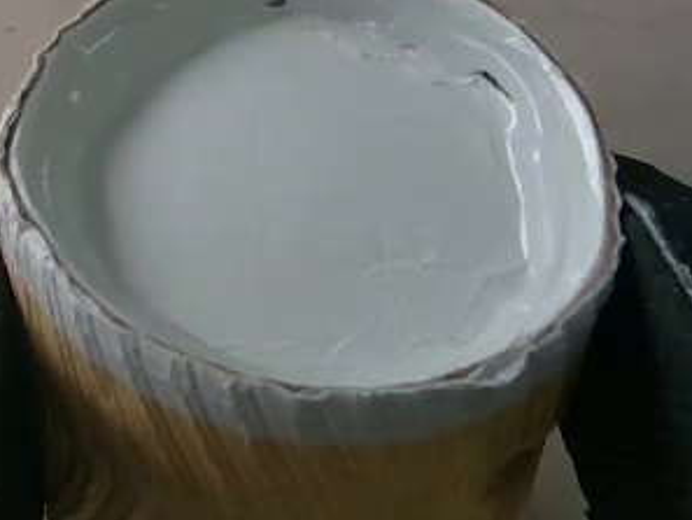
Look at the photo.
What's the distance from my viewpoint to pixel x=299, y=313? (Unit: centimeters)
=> About 6.9 centimeters.
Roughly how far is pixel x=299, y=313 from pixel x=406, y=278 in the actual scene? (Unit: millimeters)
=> About 9 millimeters.
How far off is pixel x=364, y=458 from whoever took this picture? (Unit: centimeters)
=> About 6.7 centimeters.
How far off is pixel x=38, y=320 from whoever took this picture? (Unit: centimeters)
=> About 7.1 centimeters.
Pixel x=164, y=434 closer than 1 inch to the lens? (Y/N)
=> N.
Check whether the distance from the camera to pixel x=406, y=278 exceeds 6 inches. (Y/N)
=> N.
